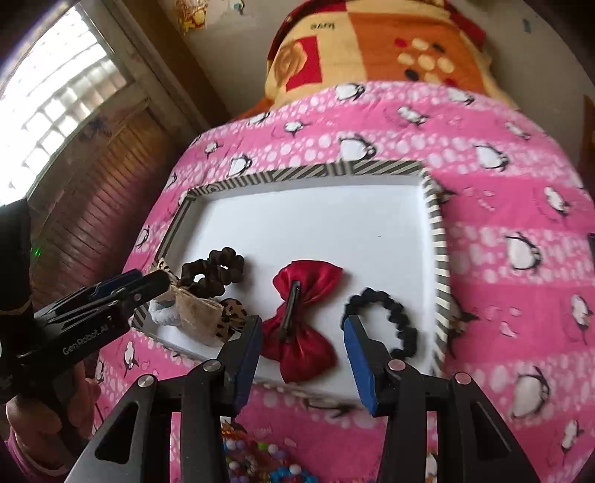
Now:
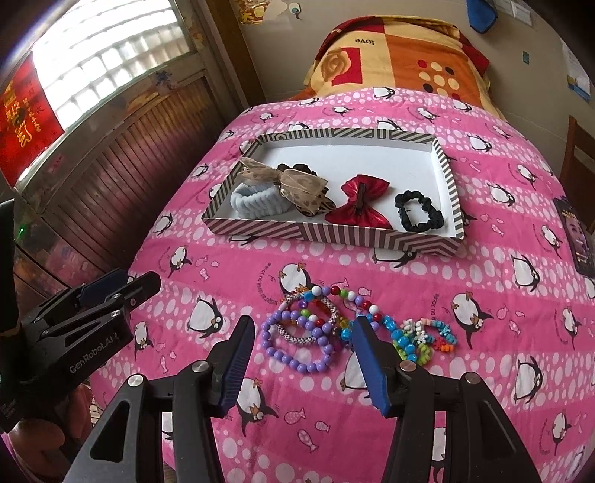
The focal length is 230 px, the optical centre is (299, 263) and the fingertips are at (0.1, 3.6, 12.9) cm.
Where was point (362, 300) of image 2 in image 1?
[283, 457]
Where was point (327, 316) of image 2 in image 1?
[248, 465]
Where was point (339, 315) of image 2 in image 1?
[259, 466]
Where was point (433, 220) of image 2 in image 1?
[403, 344]
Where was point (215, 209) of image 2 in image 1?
[142, 318]
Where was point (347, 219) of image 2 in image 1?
[270, 348]
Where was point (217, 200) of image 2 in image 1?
[142, 310]
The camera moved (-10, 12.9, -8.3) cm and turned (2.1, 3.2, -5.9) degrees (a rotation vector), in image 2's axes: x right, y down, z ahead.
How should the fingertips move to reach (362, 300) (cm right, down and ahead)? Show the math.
In image 1: (283, 457)
Lens distortion: too large to triangulate
Depth by eye ~ 21.8 cm
Right of the camera ~ 6.1 cm
Down from the camera ~ 3.6 cm
Offset = (right, down, depth) - fingertips = (6.1, 3.6, 21.8) - (0.1, 3.6, 12.9) = (6.0, 0.0, 8.9) cm
Between the fingers? no
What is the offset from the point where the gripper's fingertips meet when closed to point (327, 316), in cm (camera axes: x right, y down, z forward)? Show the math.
In image 1: (248, 465)
Lens distortion: too large to triangulate
Depth by eye ~ 21.8 cm
Right of the camera = (x - centre x) * depth / focal length = (327 - 299) * 21.8 / 230 = 2.7 cm
Down from the camera = (y - centre y) * depth / focal length = (316 - 263) * 21.8 / 230 = 5.0 cm
Offset = (right, down, depth) - fingertips = (2.7, 5.0, 21.8) - (0.1, 3.6, 12.9) = (2.6, 1.4, 8.9) cm
Between the fingers? no
